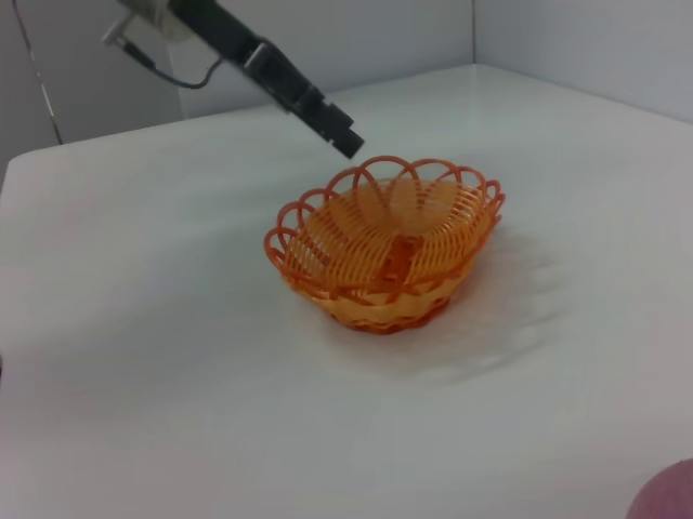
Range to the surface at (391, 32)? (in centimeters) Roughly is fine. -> around 82 cm
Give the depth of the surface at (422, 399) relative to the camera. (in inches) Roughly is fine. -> around 11 in
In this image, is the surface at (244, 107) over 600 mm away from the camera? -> yep
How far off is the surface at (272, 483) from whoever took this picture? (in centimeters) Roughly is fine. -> around 26 cm
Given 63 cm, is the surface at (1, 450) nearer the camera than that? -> yep
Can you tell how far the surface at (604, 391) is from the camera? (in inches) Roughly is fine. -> around 11 in
